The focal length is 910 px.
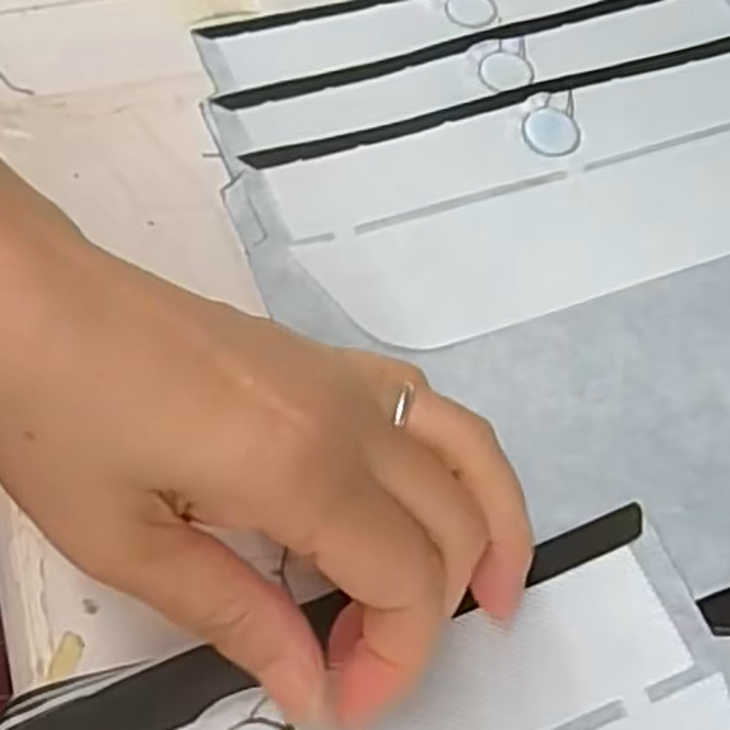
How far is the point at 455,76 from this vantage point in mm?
364

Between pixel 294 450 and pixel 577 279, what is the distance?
0.16 m

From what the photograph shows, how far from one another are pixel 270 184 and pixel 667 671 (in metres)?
0.20

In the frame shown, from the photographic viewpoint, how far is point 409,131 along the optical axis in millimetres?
345

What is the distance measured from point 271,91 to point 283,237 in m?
0.07

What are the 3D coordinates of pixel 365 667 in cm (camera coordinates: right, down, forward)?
(0.0, 6.9, 20.9)

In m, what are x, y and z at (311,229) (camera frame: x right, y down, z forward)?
(-0.019, -0.047, 0.314)

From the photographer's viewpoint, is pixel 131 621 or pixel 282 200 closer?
pixel 131 621

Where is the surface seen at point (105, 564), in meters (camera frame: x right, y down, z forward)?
(-0.055, 0.042, 0.191)

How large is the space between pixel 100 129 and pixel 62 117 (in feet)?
0.05

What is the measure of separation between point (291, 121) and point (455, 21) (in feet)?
0.31

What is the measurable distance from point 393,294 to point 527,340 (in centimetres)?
4.7

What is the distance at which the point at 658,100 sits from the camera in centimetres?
36.0

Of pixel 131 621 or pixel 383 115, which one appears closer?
pixel 131 621

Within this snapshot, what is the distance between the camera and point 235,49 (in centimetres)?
36.7

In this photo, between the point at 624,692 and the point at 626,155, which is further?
the point at 626,155

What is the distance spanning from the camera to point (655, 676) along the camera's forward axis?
232mm

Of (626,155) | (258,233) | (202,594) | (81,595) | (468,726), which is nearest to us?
(202,594)

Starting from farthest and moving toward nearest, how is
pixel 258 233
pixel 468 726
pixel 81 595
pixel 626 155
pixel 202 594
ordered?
1. pixel 626 155
2. pixel 258 233
3. pixel 81 595
4. pixel 468 726
5. pixel 202 594

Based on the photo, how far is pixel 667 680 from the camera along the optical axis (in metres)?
0.23

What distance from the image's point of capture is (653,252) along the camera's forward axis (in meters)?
0.32

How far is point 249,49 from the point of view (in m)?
0.37

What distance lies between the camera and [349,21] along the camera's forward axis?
14.98 inches
